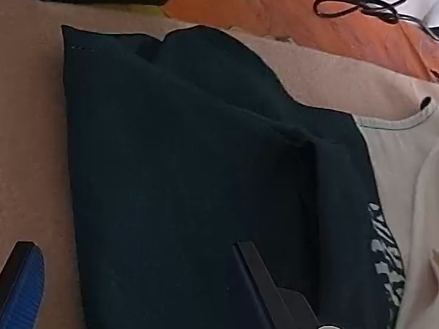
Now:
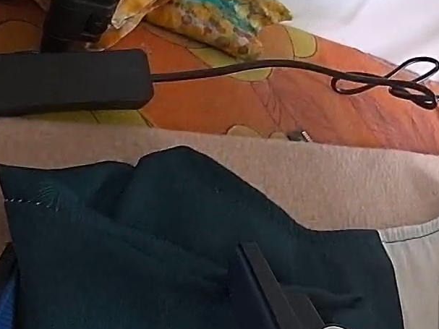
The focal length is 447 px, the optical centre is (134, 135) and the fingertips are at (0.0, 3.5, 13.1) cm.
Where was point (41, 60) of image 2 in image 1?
out of view
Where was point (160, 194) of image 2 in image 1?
[184, 58]
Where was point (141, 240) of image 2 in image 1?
[171, 78]
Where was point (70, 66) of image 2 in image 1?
out of view
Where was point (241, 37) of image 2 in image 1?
out of view
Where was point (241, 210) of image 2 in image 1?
[243, 69]
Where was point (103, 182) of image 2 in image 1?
[139, 47]
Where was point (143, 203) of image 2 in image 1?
[171, 64]
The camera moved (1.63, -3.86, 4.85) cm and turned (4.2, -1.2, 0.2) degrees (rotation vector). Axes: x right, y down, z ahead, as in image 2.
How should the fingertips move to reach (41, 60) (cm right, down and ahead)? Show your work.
Same point in image 1: out of view, so can't triangulate
Depth by eye ≈ 15.2 cm
Right of the camera = (x - centre x) * depth / focal length = (41 - 134) * 15.2 / 447 = -3.2 cm
Down from the camera = (y - centre y) * depth / focal length = (60 - 135) * 15.2 / 447 = -2.6 cm
Offset = (right, down, depth) - fingertips = (-3.2, -2.6, 15.2) - (0.0, 3.5, 13.1) = (-3.2, -6.1, 2.1) cm
Would closing now pinch that exact spot? no
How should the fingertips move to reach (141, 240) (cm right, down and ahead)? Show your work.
Same point in image 1: (171, 78)
Lens distortion: small
Without the rotation = (171, 78) rotated by (-4.2, 1.2, -0.2) degrees = (180, 111)
Disparity in y = 111 - 240 = -129 px
Pixels from centre = 111 - 135 = -24 px
Depth = (focal length * move down - pixels from centre * move ahead) / disparity = (447 * (-3.86) - (-24) * 4.85) / (-129) = (-1725.42 - (-116.4)) / (-129) = -1609.02 / (-129) = 12.5 cm
Right of the camera = (x - centre x) * depth / focal length = (141 - 134) * 12.5 / 447 = 0.2 cm
Down from the camera = (y - centre y) * depth / focal length = (240 - 135) * 12.5 / 447 = 2.9 cm
Offset = (right, down, depth) - fingertips = (0.2, 2.9, 12.5) - (0.0, 3.5, 13.1) = (0.2, -0.6, -0.6) cm
Would closing now pinch that exact spot? yes
